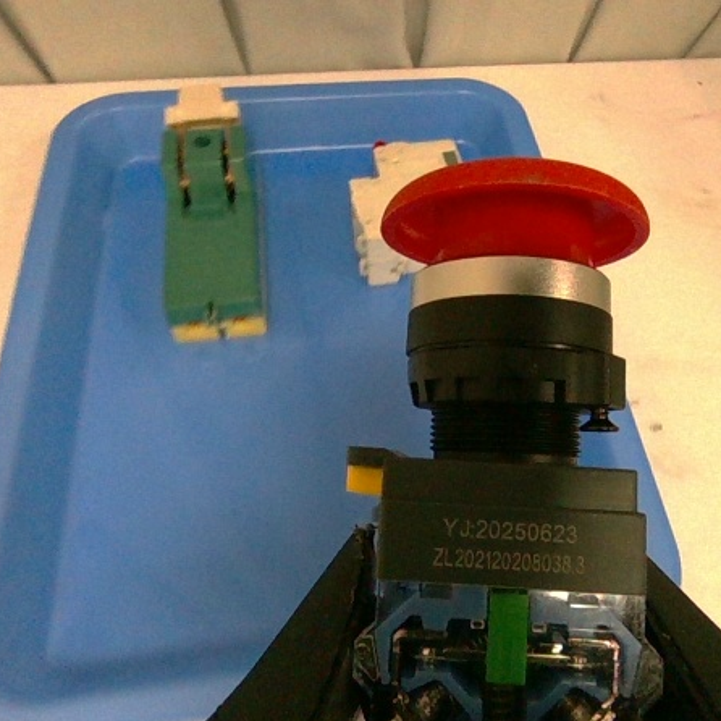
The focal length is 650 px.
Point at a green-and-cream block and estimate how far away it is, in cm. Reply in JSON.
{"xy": [215, 225], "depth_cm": 30.5}
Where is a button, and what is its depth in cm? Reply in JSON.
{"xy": [514, 404], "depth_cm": 7.7}
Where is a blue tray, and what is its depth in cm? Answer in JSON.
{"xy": [4, 484], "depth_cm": 23.4}
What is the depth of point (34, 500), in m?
0.246
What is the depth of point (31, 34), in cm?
36.1
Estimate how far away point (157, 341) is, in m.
0.306
